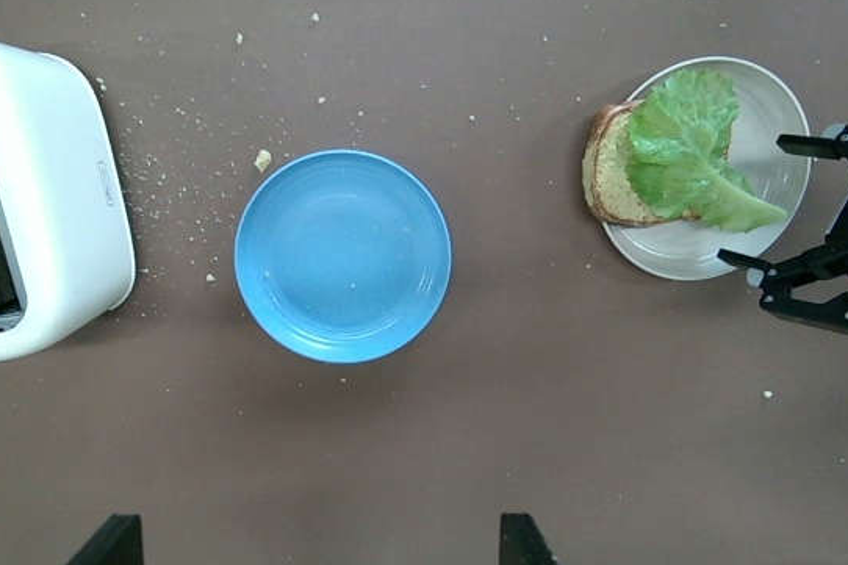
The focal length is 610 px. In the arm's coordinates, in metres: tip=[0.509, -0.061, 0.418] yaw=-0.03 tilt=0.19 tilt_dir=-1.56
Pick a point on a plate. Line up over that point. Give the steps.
Plate: at (341, 240)
Going straight down, the gripper lands at: (346, 241)
Offset right in the picture ~ -0.004 m
Offset up in the picture ~ 0.001 m
Picture right, in the arm's axes = (cos(yaw), sin(yaw)) = (cos(-0.03), sin(-0.03)) = (1.000, -0.030)
Picture up, in the arm's axes = (-sin(yaw), cos(yaw)) = (0.030, 1.000)
Move = offset right * picture right + offset up * picture up = -0.004 * (1.000, -0.030) + 0.001 * (0.030, 1.000) = (-0.004, 0.001) m
Goal = tip + move = (0.509, -0.061) + (-0.004, 0.001) = (0.505, -0.060) m
Distance to move = sqrt((-0.004)**2 + 0.001**2) = 0.004 m
Lined up before the move (within 0.02 m)? 0.004 < 0.02, so yes
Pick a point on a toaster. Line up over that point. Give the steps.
Toaster: at (0, 127)
Going straight down, the gripper lands at: (346, 241)
Offset right in the picture ~ -0.218 m
Offset up in the picture ~ 0.109 m
Picture right, in the arm's axes = (cos(yaw), sin(yaw)) = (cos(-0.03), sin(-0.03)) = (1.000, -0.030)
Picture up, in the arm's axes = (-sin(yaw), cos(yaw)) = (0.030, 1.000)
Move = offset right * picture right + offset up * picture up = -0.218 * (1.000, -0.030) + 0.109 * (0.030, 1.000) = (-0.215, 0.116) m
Goal = tip + move = (0.509, -0.061) + (-0.215, 0.116) = (0.294, 0.055) m
Distance to move = sqrt((-0.215)**2 + 0.116**2) = 0.244 m
Lined up before the move (within 0.02 m)? 0.244 >= 0.02, so no
